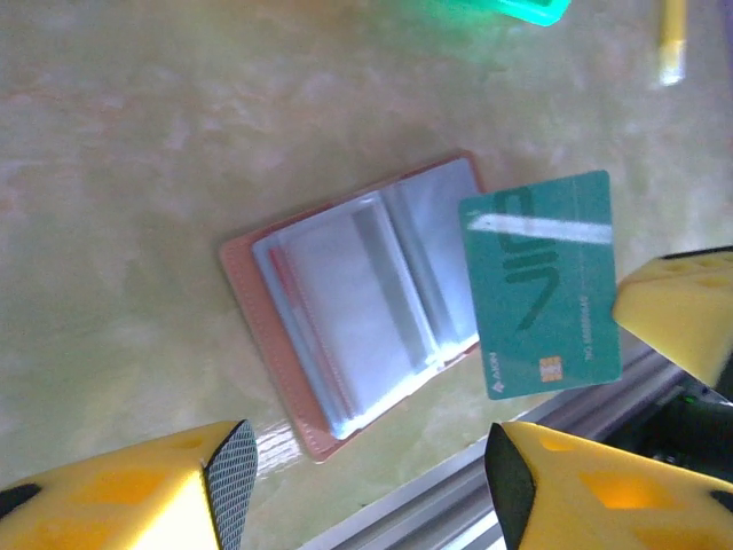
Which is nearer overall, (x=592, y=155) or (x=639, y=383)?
(x=592, y=155)

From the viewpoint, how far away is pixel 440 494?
24.6 cm

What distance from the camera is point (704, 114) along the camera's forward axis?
1.536ft

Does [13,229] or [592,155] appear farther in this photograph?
[592,155]

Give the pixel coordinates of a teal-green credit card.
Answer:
(543, 281)

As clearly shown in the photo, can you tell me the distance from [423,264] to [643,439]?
10.33 inches

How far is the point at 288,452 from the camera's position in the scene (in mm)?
195

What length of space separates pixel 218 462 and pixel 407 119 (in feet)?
0.689

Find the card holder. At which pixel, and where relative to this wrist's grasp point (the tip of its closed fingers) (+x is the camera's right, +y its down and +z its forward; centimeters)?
(344, 316), offset (-1.1, -1.1, 10.7)

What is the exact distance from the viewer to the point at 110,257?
163 mm

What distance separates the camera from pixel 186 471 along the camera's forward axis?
0.221 ft

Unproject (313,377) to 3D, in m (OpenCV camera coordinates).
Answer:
(-0.023, 0.045, 0.196)

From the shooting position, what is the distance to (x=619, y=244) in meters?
0.357

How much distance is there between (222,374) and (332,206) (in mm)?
87

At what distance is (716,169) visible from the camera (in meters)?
0.476

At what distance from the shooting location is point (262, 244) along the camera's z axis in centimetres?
18.6

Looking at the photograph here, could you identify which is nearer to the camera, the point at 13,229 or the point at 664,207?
the point at 13,229

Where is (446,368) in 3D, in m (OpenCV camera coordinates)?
(0.043, 0.051, 0.245)

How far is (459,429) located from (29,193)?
22.5 centimetres
